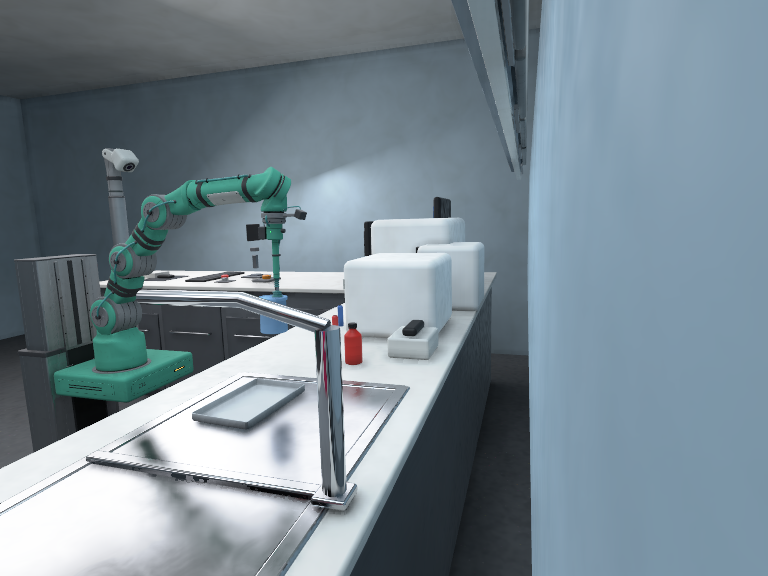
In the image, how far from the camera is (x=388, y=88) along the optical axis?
4.566m

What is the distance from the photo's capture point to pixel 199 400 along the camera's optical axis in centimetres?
119.2

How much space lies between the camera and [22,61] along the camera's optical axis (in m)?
4.595

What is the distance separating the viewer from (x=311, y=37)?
4.183m

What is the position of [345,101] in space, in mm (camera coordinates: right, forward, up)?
(-391, 4711, 1895)

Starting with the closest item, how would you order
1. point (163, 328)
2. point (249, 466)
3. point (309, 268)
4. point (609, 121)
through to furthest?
point (609, 121) → point (249, 466) → point (163, 328) → point (309, 268)

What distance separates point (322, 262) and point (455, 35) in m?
2.554

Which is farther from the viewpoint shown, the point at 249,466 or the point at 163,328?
the point at 163,328

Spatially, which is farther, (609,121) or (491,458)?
(491,458)

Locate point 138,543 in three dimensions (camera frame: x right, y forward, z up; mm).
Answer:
(-353, 666, -367)

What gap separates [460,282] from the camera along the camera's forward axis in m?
2.211

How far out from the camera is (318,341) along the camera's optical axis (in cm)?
70.2

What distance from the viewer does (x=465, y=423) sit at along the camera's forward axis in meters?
2.211

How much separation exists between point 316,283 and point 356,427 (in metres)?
2.433

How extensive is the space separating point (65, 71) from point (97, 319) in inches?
192.67

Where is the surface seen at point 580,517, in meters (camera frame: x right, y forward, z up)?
(0.050, 0.118, -0.059)

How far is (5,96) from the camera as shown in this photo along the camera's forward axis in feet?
18.959

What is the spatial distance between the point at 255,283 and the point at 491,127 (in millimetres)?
2606

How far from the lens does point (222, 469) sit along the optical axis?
0.860m

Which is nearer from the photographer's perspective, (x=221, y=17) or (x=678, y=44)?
(x=678, y=44)

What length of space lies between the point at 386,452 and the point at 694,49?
934 millimetres

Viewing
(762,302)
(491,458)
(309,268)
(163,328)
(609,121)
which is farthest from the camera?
(309,268)

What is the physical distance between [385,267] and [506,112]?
2.241ft
